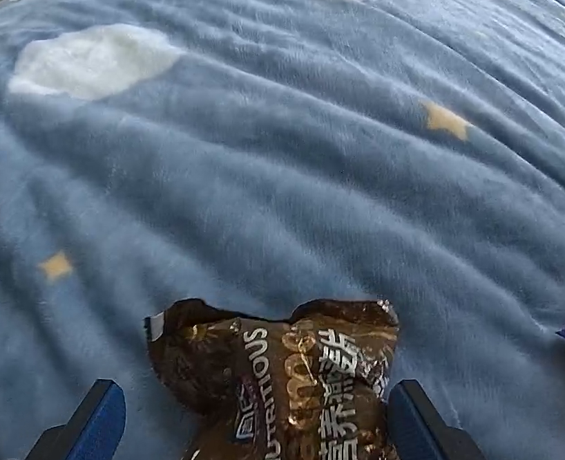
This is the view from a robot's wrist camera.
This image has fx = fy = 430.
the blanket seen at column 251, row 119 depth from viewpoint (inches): 9.0
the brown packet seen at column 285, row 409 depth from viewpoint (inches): 4.3
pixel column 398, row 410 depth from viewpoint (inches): 4.1
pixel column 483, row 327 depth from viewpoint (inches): 6.3
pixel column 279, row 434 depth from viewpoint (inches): 4.2
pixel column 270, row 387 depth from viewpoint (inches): 4.5
